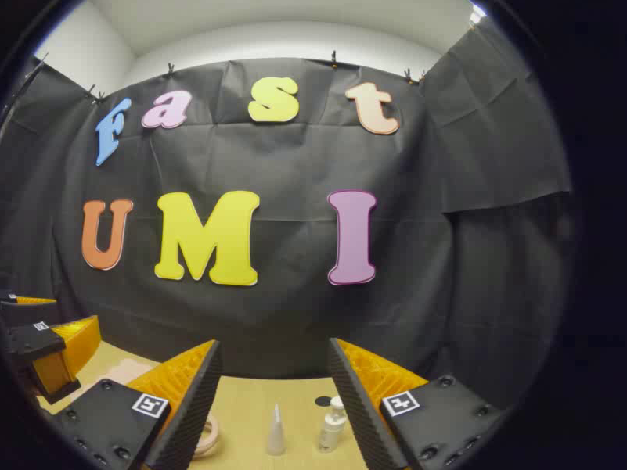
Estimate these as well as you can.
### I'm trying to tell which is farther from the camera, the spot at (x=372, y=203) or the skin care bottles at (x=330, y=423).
spot at (x=372, y=203)

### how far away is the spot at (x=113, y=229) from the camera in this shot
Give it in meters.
0.758

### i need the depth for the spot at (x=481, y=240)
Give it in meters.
0.793

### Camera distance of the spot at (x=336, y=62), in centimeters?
88.5

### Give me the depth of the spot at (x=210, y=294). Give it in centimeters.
75.8

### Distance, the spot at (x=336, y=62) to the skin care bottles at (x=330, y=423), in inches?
53.8

